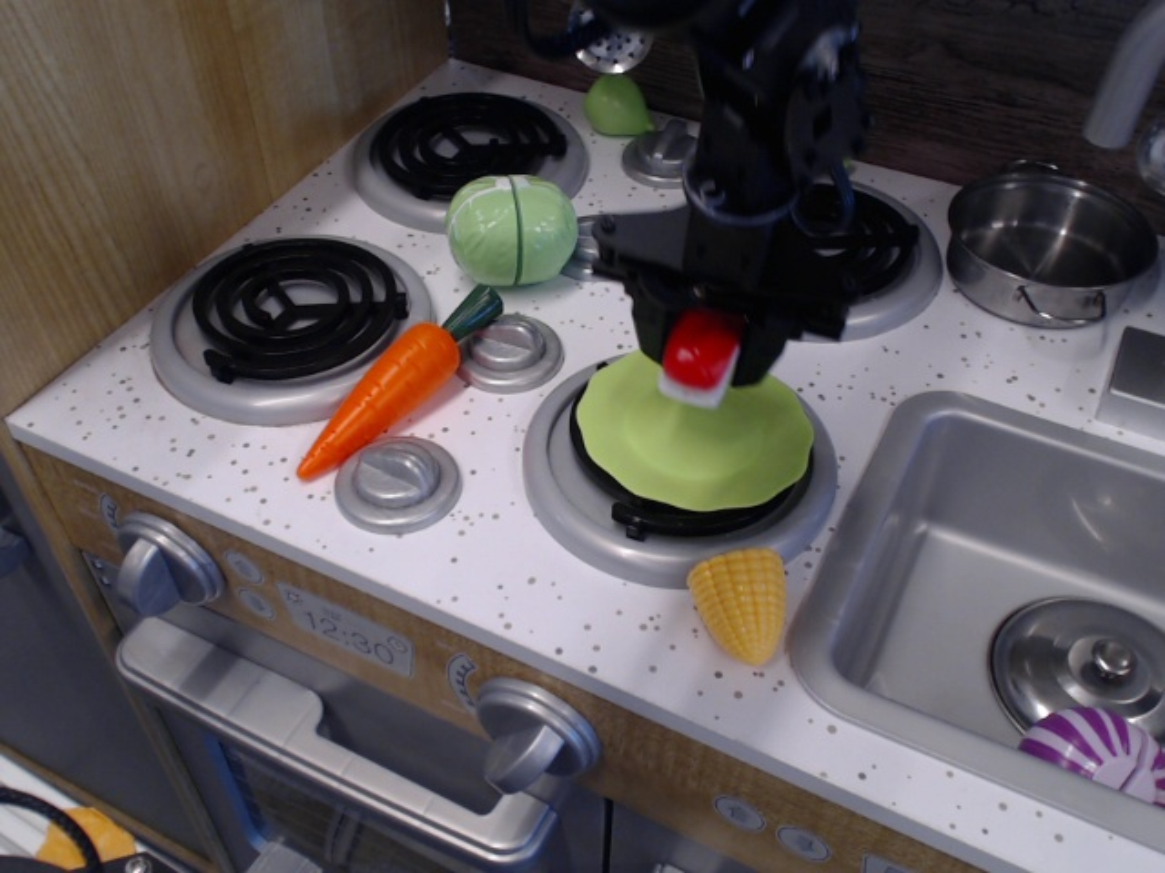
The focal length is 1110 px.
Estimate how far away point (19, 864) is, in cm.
26.2
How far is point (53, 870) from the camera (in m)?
0.261
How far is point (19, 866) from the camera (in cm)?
26.2
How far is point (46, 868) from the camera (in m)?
0.262
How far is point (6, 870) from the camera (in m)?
0.261
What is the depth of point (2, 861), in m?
0.263
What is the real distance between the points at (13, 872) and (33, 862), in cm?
0.5
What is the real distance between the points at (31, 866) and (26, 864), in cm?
0.2
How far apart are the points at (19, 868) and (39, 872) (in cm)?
0.5
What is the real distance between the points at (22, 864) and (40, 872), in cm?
0.5
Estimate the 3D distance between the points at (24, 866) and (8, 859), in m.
0.005
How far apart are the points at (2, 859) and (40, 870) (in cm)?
1.0
